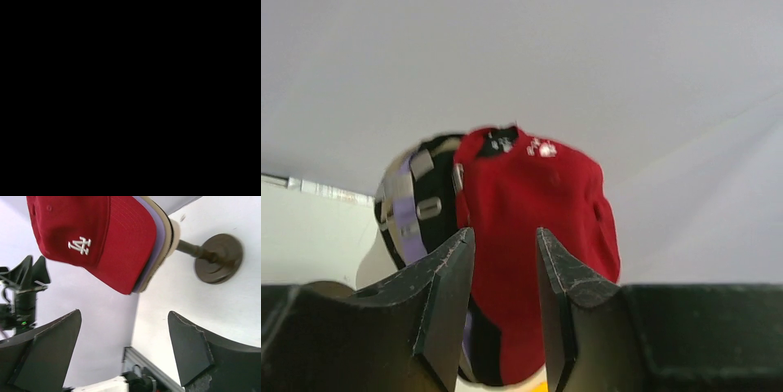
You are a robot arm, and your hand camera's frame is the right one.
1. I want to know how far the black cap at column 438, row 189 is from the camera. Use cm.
24.7 cm
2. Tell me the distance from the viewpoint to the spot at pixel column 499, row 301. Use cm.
24.1 cm
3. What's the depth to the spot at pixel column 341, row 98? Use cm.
50.1 cm
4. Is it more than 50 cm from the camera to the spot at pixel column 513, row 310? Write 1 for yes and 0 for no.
0
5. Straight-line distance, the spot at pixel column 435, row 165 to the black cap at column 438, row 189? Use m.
0.020 m
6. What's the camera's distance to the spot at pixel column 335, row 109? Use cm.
51.6 cm
